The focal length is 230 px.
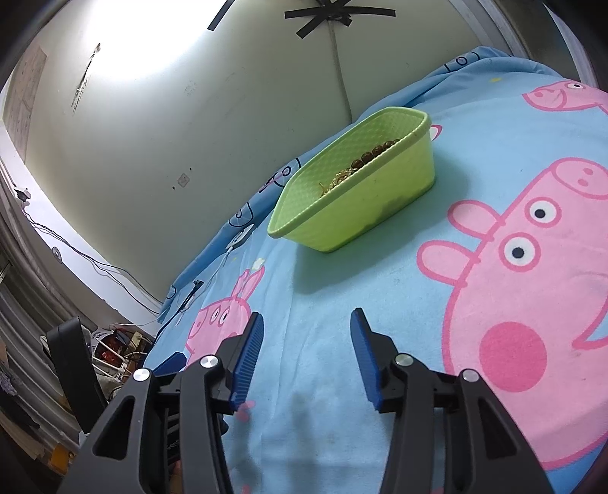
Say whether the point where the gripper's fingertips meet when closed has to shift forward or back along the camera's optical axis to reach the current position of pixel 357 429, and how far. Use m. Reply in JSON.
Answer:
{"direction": "back", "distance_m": 0.036}

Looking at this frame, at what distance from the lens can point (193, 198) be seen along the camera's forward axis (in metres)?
0.521

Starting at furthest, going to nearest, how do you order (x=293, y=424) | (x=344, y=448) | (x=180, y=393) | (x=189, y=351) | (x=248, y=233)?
(x=248, y=233) > (x=189, y=351) > (x=293, y=424) > (x=344, y=448) > (x=180, y=393)

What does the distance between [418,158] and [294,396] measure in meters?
0.185

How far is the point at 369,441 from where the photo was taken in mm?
84

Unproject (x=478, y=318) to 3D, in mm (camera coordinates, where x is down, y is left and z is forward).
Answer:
(28, -81, 85)

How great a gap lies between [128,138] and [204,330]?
0.516 m

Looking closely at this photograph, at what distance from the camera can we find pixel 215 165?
1.532 feet

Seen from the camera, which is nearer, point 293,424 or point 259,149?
point 293,424

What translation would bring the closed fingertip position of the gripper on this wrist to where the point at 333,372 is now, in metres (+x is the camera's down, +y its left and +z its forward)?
(0.031, -0.015, -0.002)

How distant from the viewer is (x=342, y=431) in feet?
0.318

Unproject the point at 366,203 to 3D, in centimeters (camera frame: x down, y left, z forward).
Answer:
(-4.2, -4.6, 16.9)

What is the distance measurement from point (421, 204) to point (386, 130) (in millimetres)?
152

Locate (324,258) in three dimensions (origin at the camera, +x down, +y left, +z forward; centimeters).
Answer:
(-0.1, -1.7, 21.8)

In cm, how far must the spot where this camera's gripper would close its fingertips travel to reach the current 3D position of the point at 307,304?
6.1

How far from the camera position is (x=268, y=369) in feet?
0.557

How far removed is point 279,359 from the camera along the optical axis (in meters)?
0.168

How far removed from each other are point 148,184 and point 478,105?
700 mm

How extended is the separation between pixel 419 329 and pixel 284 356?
10.4cm

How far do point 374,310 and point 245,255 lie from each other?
32.6 cm

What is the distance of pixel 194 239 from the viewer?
60.4 cm

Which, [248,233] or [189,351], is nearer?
[189,351]

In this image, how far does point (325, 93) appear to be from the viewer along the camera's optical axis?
0.360 meters

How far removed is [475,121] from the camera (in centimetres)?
16.5

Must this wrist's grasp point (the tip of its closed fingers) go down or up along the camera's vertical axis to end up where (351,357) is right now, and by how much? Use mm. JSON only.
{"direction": "down", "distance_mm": 21}

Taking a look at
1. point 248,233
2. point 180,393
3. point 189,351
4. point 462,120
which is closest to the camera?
point 180,393

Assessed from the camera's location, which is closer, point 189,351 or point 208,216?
point 189,351
